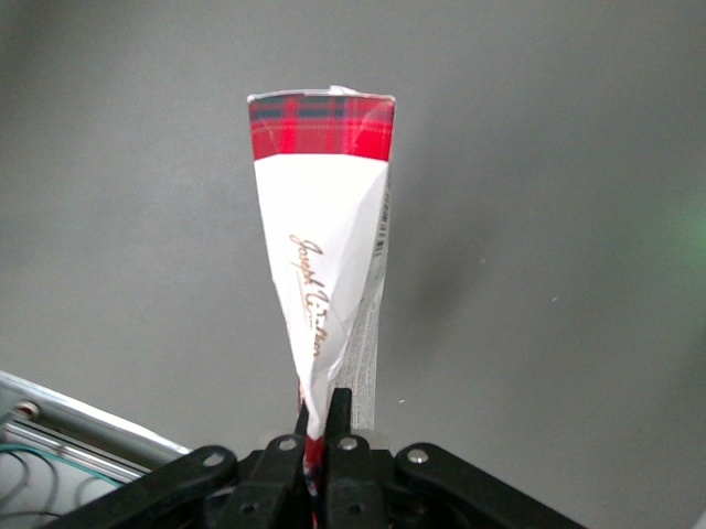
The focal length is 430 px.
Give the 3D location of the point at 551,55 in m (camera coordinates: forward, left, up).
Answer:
(0.499, -0.229, 0.252)

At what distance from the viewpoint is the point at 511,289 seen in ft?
1.83

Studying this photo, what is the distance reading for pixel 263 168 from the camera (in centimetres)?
13.0

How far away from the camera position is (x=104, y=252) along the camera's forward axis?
494mm

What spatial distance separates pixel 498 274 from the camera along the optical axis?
0.55 metres

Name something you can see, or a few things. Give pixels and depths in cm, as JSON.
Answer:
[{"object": "red cookie box", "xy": [321, 220], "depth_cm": 12.7}]

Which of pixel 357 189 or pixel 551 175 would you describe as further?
pixel 551 175

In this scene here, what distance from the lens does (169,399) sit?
1.772ft

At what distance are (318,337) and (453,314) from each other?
0.45m

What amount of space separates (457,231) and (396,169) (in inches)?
4.31

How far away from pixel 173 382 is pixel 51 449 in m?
0.17

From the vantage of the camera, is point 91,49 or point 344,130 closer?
point 344,130

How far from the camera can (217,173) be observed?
1.600ft

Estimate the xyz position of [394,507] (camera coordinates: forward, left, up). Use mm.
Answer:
(108, -10, -60)

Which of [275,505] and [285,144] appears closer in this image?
[275,505]

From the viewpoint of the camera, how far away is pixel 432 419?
1.930ft

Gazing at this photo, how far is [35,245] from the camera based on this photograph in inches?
19.07

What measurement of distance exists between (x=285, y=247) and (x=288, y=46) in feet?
1.37
